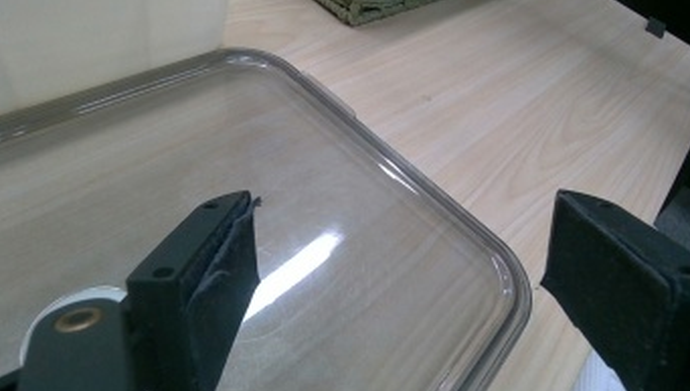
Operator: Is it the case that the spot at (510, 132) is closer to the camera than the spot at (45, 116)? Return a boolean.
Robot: false
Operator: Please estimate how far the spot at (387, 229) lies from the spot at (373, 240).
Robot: 1.0 cm
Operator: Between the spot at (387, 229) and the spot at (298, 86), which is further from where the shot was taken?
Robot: the spot at (298, 86)
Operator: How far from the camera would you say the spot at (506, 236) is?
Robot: 22.1 cm
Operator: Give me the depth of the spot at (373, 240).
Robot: 19.7 cm
